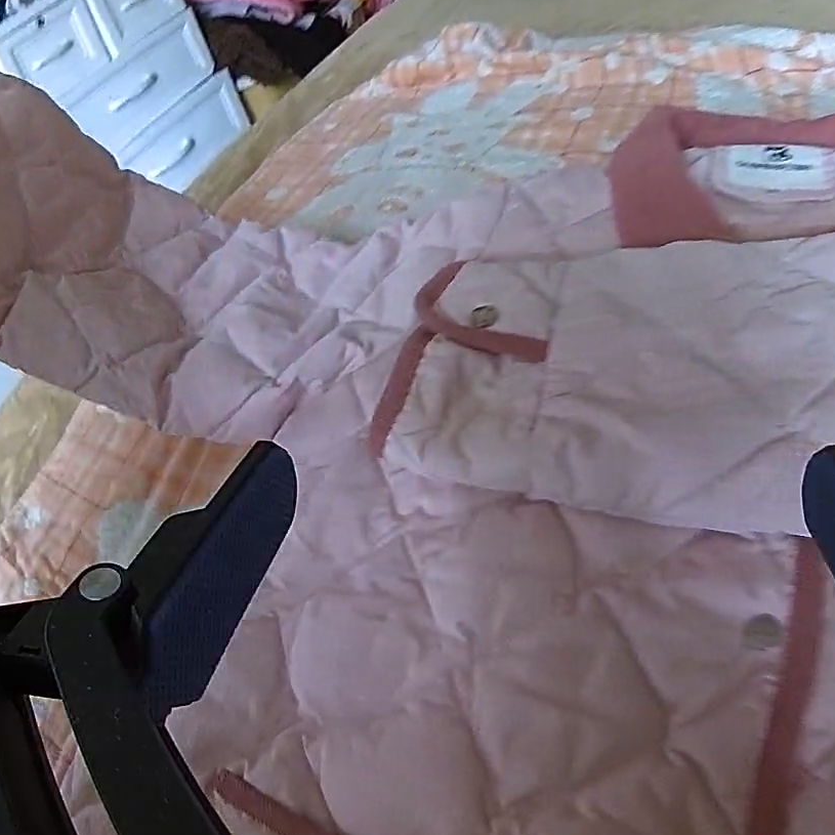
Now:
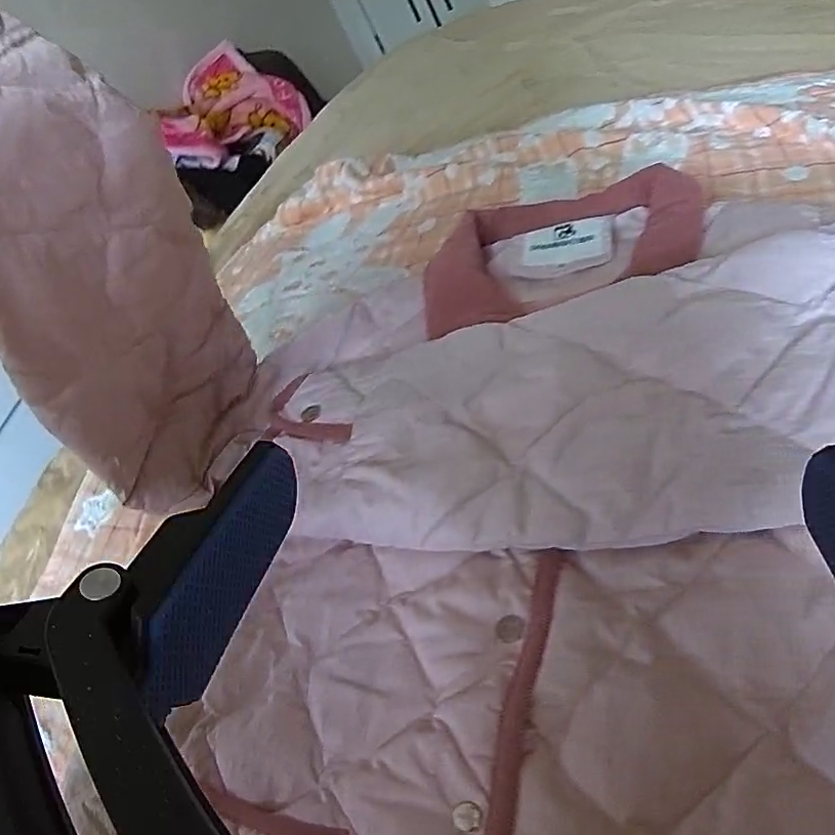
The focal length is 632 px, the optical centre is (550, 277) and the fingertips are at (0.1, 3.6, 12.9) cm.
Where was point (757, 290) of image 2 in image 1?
out of view
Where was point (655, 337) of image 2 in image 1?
out of view
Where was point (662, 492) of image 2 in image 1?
out of view
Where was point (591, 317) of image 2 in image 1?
out of view
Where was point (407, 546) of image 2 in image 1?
[630, 515]
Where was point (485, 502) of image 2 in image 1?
[755, 470]
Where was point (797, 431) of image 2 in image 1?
out of view
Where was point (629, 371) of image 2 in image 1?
out of view
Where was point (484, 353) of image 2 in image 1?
[724, 279]
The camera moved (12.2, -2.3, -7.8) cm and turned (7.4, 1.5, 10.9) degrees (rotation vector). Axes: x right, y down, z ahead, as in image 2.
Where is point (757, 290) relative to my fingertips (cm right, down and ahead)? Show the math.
Same point in image 1: out of view, so can't triangulate
Depth by eye ≈ 33.8 cm
Right of the camera ≈ 11.6 cm
Down from the camera ≈ 0.7 cm
From the fingertips = (right, down, depth) - fingertips = (11.6, 0.7, 33.8) - (0.1, 3.6, 12.9) = (11.5, -2.9, 20.9) cm
Would the fingertips close on that exact spot? no
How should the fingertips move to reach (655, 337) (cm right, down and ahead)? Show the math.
Same point in image 1: out of view, so can't triangulate
Depth by eye ≈ 33.9 cm
Right of the camera = (x - centre x) × depth / focal length = (655 - 550) × 33.9 / 632 = 5.6 cm
Down from the camera = (y - centre y) × depth / focal length = (337 - 277) × 33.9 / 632 = 3.2 cm
From the fingertips = (right, down, depth) - fingertips = (5.6, 3.2, 33.9) - (0.1, 3.6, 12.9) = (5.5, -0.4, 21.0) cm
Would the fingertips close on that exact spot? no
